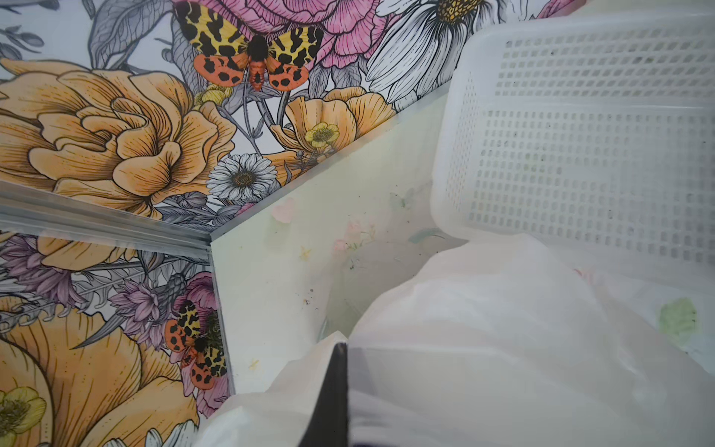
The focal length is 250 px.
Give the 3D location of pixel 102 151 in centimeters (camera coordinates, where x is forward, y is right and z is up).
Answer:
(32.9, -32.2, 7.7)

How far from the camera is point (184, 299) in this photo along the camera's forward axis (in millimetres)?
490

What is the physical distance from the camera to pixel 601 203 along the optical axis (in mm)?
319

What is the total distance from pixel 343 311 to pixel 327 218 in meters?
0.153

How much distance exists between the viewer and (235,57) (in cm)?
29.7

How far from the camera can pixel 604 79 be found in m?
0.325

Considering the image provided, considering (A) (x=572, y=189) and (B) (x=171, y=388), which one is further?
(B) (x=171, y=388)

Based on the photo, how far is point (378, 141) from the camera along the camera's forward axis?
1.506 ft

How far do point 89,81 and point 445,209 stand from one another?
407 millimetres

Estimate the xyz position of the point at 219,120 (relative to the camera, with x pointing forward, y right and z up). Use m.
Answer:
(0.357, -0.183, 0.125)

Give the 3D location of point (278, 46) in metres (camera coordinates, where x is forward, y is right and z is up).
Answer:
(0.304, -0.085, 0.191)

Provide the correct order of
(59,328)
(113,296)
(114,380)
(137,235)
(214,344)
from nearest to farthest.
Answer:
(59,328), (114,380), (113,296), (137,235), (214,344)

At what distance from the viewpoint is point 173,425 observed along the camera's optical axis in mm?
379

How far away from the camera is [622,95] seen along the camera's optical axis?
32.9 cm

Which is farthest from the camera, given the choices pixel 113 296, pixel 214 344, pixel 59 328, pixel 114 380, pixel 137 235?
pixel 214 344

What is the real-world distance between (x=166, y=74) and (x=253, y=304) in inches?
14.03

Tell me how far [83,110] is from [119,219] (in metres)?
0.195

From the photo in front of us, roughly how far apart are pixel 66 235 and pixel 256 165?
0.281 m

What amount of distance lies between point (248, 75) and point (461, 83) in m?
0.272

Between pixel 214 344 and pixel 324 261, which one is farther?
pixel 214 344

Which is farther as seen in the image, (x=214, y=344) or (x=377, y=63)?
(x=214, y=344)

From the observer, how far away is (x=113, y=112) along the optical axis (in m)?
0.296

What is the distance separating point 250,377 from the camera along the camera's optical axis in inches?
17.07
